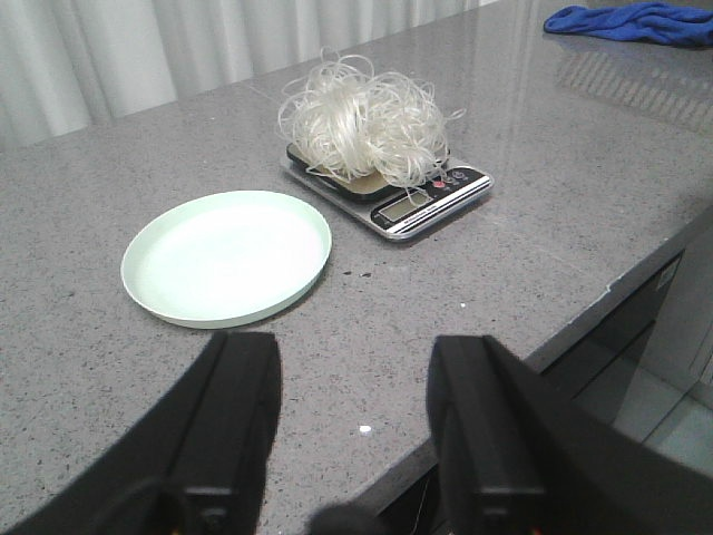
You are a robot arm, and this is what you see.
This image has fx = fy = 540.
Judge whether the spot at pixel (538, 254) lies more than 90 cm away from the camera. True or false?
False
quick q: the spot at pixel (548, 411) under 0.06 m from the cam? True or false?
False
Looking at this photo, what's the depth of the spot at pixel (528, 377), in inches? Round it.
About 4 in
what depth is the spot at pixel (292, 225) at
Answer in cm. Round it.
About 53 cm
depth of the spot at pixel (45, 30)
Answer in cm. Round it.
About 67 cm
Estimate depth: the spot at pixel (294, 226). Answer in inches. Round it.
About 21 in
